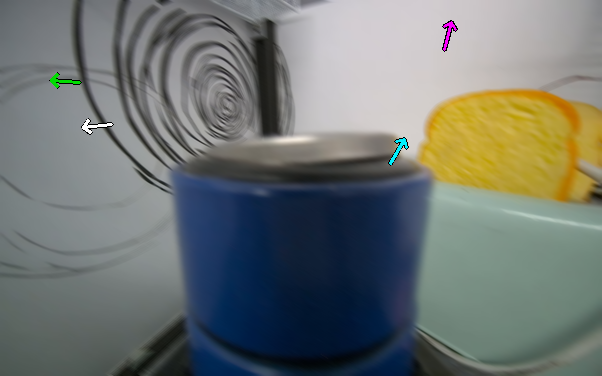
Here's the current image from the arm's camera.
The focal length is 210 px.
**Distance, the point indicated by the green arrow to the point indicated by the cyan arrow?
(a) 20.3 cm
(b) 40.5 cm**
(b) 40.5 cm

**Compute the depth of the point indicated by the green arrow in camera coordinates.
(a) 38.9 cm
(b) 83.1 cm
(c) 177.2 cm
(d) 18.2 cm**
(d) 18.2 cm

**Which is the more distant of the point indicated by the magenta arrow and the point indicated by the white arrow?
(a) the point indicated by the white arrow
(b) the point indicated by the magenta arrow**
(b) the point indicated by the magenta arrow

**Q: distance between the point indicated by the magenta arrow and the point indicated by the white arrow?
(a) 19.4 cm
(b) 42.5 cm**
(b) 42.5 cm

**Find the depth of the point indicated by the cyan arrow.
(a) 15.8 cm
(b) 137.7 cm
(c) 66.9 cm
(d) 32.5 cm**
(d) 32.5 cm

